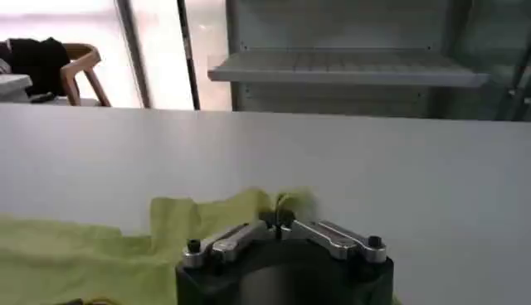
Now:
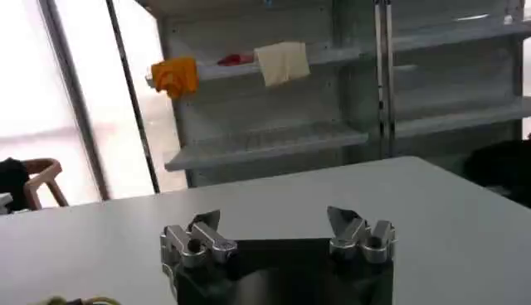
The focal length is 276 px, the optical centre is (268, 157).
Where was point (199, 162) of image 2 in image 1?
[248, 75]
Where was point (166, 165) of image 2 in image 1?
[209, 72]
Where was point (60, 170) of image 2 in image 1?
[99, 59]
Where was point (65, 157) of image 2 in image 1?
[105, 47]
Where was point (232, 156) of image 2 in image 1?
[291, 74]
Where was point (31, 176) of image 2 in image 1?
[69, 61]
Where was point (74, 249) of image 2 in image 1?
[50, 180]
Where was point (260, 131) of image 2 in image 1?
[329, 48]
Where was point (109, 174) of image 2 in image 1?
[149, 73]
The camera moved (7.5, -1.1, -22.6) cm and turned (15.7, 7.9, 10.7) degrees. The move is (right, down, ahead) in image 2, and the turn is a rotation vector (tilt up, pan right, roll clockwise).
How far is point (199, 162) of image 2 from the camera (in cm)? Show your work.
Match in image 1: (248, 75)
Lens distortion: small
With the camera's turn undone = (248, 75) rotated by (-15.7, -7.9, -10.7) degrees = (203, 160)
Disparity in x = 203 - 199 = 4 px, too small to triangulate
Estimated depth ~ 119.3 cm
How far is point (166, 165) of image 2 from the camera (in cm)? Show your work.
Match in image 1: (209, 72)
Lens distortion: small
With the camera's turn undone = (209, 72) rotated by (-15.7, -7.9, -10.7) degrees = (163, 164)
Disparity in x = 163 - 166 = -3 px, too small to triangulate
Estimated depth ~ 121.3 cm
